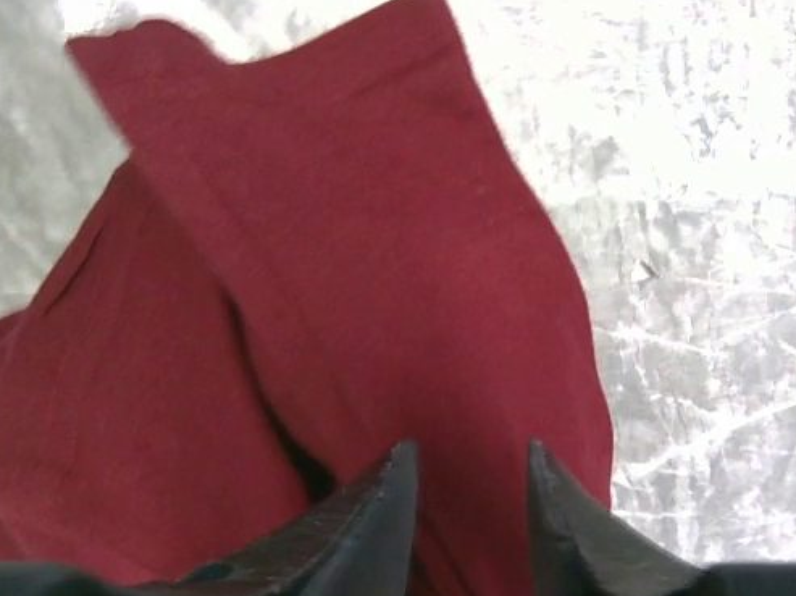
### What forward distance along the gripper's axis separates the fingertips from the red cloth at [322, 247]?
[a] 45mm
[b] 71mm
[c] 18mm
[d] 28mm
[a]

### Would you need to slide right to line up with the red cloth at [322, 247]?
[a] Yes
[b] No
[b]

